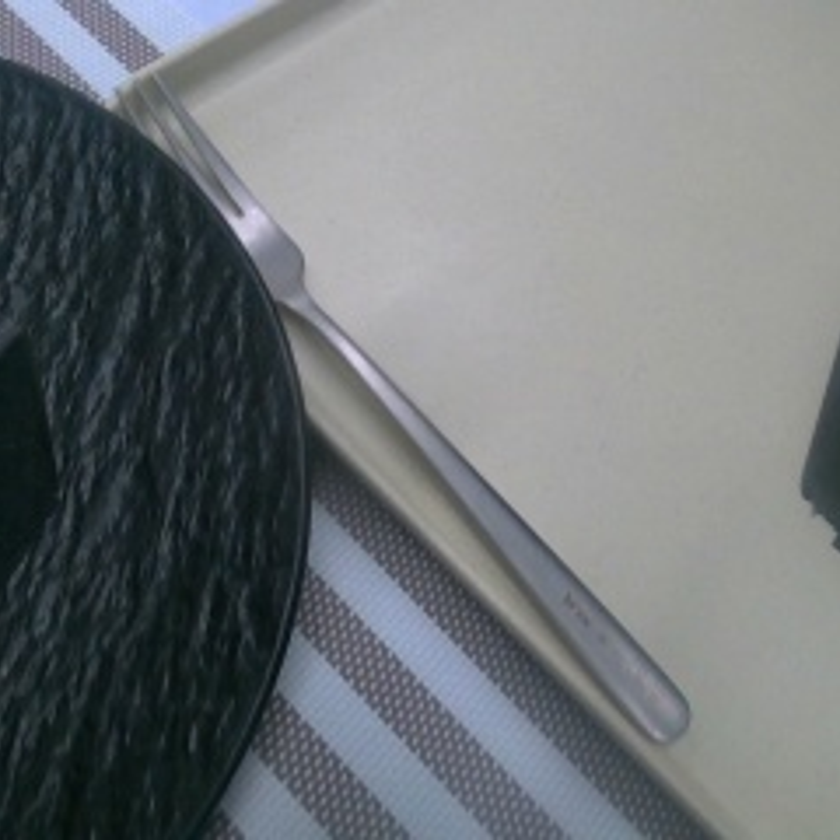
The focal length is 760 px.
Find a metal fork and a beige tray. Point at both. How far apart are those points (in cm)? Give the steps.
Metal fork: at (621, 666), depth ≈ 16.3 cm
Beige tray: at (607, 190), depth ≈ 21.5 cm
Offset across the image ≈ 11.9 cm
Depth offset = 21.5 − 16.3 = 5.2 cm
Distance = √(offset across the image² + depth offset²) = √(11.9² + 5.2²) = 13.0 cm
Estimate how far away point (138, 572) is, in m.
0.143
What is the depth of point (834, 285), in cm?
21.7
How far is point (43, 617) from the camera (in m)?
0.139
